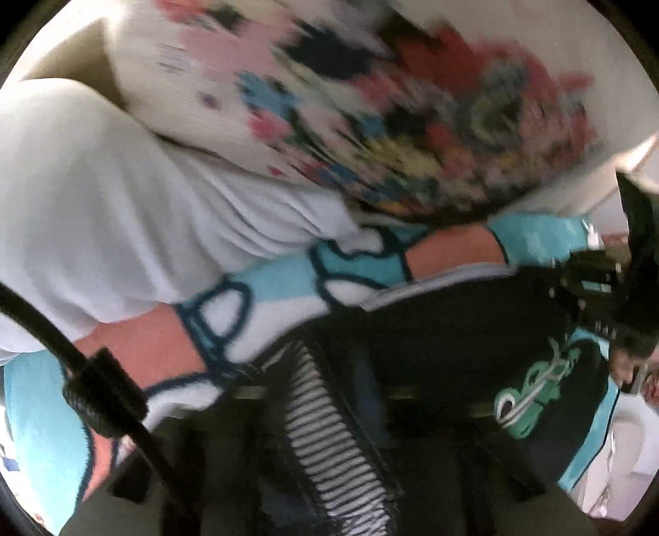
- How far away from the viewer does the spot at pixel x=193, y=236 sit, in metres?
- Roughly 0.108 m from the viewpoint.
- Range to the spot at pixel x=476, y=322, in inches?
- 6.7 in, roughly.
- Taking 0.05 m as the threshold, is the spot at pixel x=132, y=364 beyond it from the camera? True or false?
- True
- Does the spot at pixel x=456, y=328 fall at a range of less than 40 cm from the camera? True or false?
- True
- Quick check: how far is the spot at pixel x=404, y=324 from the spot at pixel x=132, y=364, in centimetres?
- I get 19.5 cm.
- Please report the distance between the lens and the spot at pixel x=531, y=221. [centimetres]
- 27.7 cm from the camera.
